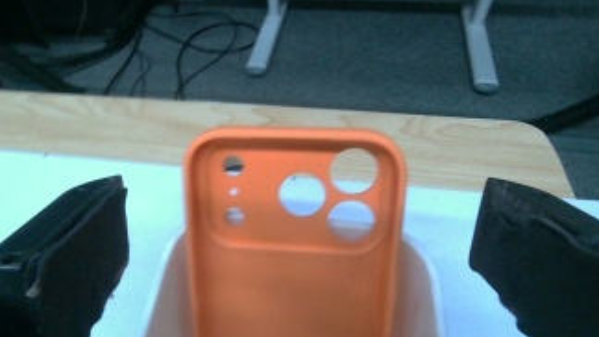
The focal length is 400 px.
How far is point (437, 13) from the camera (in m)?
1.570
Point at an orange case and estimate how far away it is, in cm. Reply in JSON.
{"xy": [293, 280], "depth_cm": 15.3}
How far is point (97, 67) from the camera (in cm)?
150.2
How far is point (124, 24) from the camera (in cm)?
154.7
